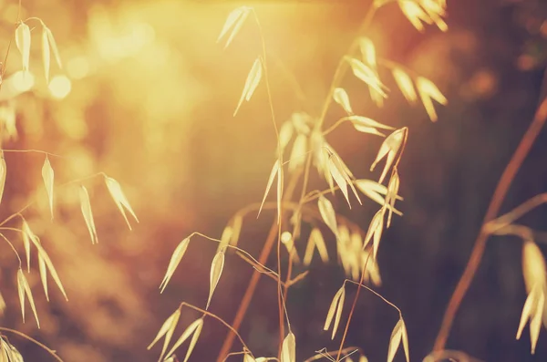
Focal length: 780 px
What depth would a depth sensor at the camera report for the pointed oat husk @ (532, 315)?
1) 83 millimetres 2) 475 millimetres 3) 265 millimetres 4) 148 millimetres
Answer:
3) 265 millimetres
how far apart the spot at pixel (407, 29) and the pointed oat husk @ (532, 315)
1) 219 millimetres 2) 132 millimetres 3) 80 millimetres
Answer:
2) 132 millimetres
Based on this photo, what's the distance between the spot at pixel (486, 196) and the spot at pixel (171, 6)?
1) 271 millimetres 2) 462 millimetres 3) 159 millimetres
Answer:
3) 159 millimetres
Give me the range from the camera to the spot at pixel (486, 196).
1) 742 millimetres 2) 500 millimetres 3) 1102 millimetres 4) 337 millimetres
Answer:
4) 337 millimetres
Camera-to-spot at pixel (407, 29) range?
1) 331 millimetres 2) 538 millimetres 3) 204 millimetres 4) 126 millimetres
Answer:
1) 331 millimetres
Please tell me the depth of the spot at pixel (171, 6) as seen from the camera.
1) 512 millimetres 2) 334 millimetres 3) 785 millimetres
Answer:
2) 334 millimetres
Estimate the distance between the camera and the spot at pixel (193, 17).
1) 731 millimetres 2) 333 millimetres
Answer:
2) 333 millimetres
